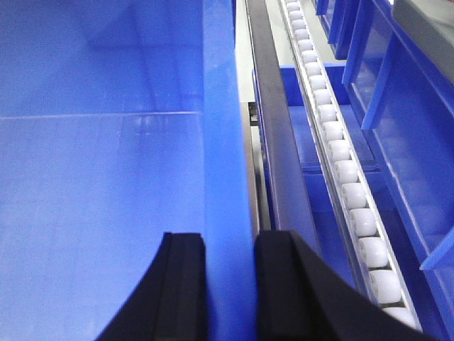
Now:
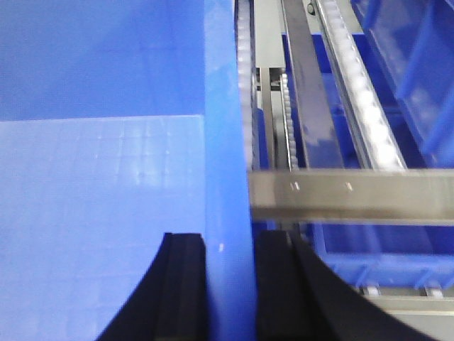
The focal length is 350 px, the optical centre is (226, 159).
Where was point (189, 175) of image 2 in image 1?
[189, 175]
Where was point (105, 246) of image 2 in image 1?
[103, 247]
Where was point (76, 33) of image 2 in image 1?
[73, 29]
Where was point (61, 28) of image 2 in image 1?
[57, 24]
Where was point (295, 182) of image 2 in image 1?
moved
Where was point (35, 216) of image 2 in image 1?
[31, 216]
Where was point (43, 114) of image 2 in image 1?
[40, 113]
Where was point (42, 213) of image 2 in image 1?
[39, 213]
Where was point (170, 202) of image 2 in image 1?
[169, 202]
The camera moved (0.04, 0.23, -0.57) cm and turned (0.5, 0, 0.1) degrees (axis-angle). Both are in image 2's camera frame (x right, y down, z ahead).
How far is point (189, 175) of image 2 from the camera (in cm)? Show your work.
Match in image 1: (189, 175)
Lens distortion: small
Without the rotation = (189, 175) rotated by (-0.5, 0, -0.1) degrees = (189, 178)
Shift in y = 178 - 175 = 3 px, too small to triangulate
Depth by eye ≈ 30.5 cm
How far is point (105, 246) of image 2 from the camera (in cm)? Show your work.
Match in image 1: (103, 247)
Lens distortion: small
Without the rotation = (103, 247) rotated by (-0.5, 0, -0.1) degrees = (103, 250)
Shift in y = 250 - 246 = 4 px, too small to triangulate
Depth by eye ≈ 27.5 cm
